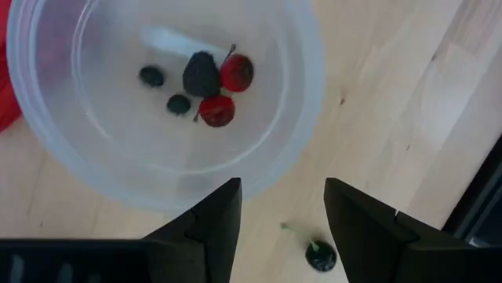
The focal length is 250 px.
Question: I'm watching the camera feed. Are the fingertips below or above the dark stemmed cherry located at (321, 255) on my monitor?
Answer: Above.

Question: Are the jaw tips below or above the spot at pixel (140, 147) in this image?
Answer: Below.

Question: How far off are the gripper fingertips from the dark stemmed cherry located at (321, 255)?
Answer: About 135mm.

